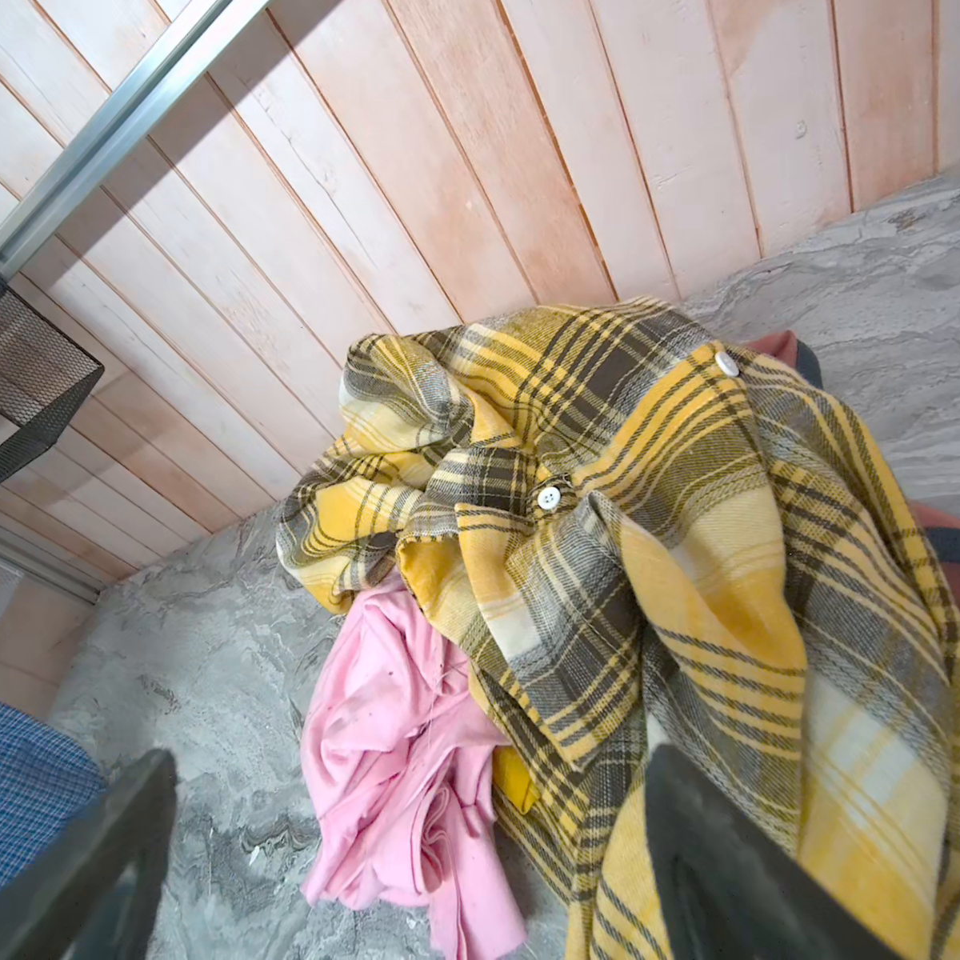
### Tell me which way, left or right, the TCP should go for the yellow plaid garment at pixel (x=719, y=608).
right

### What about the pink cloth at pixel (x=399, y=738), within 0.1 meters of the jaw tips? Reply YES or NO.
NO

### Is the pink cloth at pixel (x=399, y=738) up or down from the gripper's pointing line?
down

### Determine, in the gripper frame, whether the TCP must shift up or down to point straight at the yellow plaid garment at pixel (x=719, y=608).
down

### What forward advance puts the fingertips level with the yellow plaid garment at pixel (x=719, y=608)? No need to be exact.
about 10 centimeters

